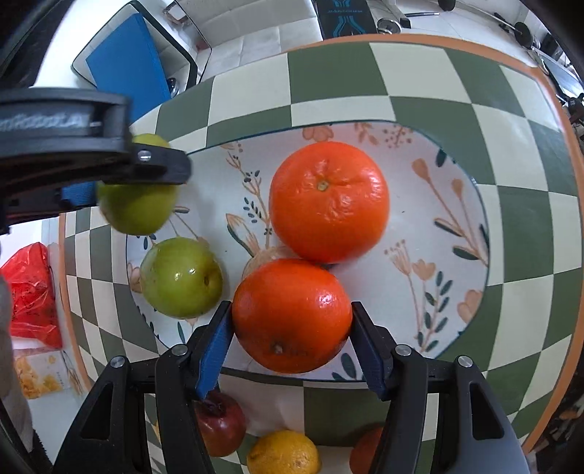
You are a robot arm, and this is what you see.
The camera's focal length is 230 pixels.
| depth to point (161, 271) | 12.2 centimeters |
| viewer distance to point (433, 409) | 12.3 centimeters |
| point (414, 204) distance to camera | 12.5 centimeters |
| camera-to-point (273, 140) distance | 13.4 centimeters |
